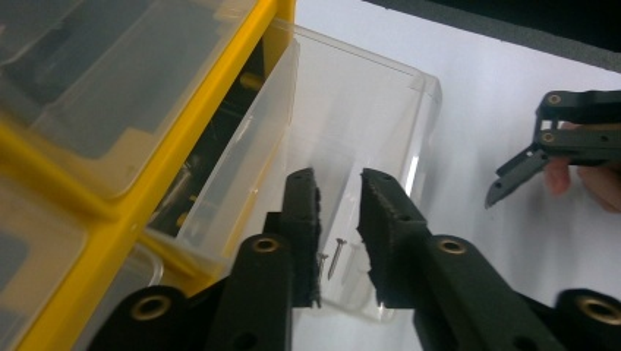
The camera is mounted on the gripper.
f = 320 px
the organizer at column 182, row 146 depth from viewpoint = 110 millimeters
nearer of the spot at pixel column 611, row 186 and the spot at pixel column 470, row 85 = the spot at pixel column 611, row 186
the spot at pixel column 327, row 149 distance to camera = 246 millimeters
